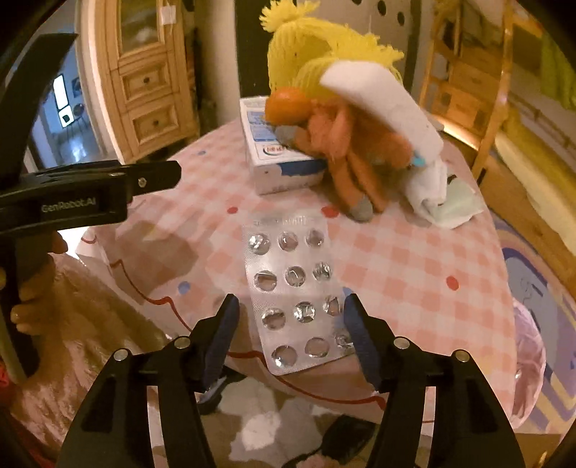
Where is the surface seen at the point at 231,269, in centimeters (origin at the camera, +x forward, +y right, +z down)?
(14.5, -4.0, 1.7)

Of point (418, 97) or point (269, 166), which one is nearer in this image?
point (269, 166)

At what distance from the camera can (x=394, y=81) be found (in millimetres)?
100

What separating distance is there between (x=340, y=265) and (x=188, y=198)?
155 millimetres

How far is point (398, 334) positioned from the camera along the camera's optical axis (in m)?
0.113

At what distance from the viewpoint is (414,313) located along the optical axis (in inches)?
4.79

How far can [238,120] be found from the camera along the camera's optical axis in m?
0.354

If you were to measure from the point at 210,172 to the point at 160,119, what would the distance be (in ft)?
3.355

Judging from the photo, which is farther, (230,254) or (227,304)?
(230,254)

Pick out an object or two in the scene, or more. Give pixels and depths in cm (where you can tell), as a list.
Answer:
- pink bag (525, 356)
- empty silver blister pack (295, 288): 12.9 cm
- checked table (413, 266): 14.6 cm
- pale green packet (453, 201): 17.8 cm

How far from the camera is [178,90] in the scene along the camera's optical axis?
2.676 ft

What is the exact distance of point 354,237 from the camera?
0.164m

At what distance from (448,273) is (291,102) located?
0.187 metres

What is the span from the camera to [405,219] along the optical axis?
0.178 m

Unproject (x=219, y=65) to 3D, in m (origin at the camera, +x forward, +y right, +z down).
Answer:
(0.873, -0.396, -0.986)

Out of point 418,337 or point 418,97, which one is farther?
point 418,97

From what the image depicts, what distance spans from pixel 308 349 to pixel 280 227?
7.5 centimetres

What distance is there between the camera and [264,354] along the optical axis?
0.360 feet
